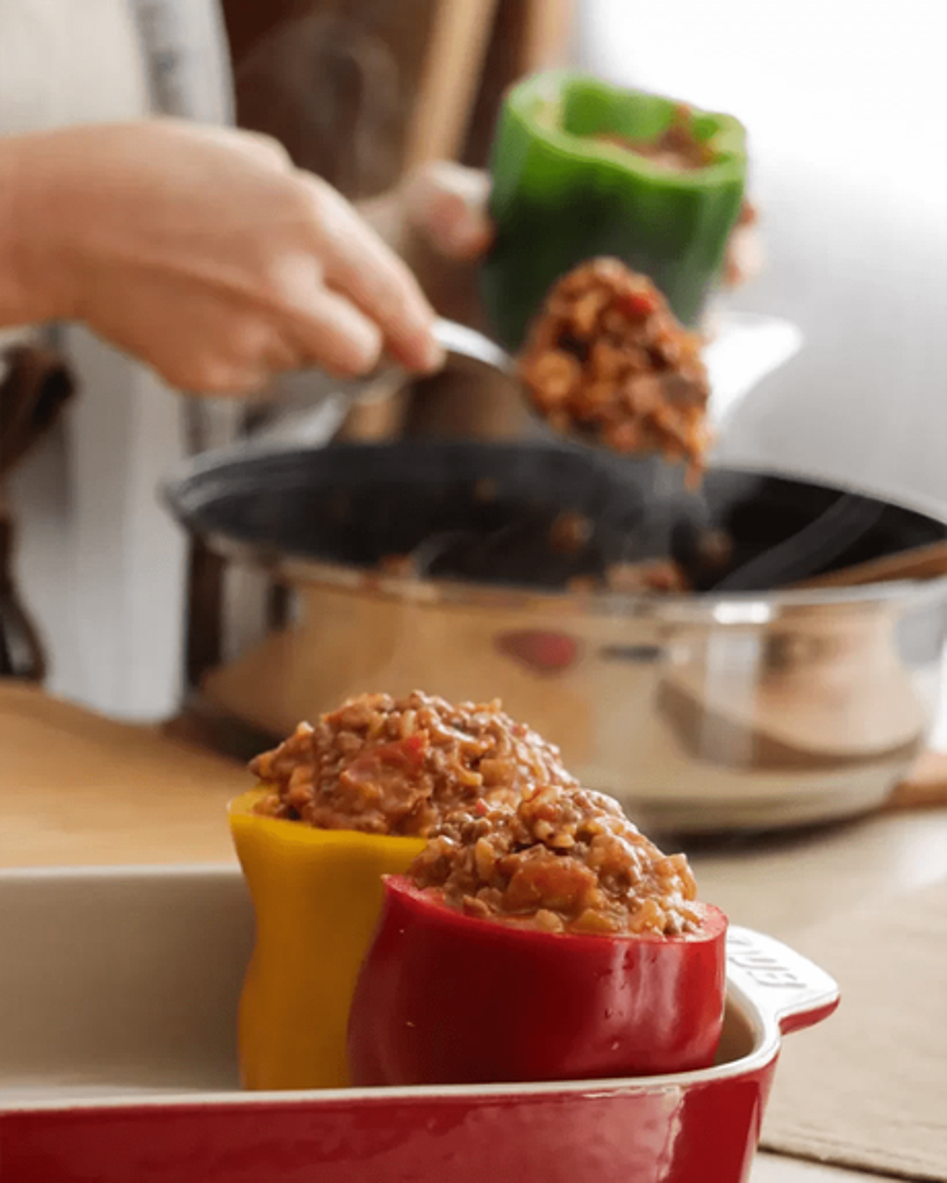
Which has the bigger maximum extent, the stuffed yellow pepper at (346, 854) or the red bell pepper at (530, 1000)? Answer: The stuffed yellow pepper
Can you see whether the red bell pepper at (530, 1000) or the yellow bell pepper at (305, 941) is farther from the camera? Answer: The yellow bell pepper
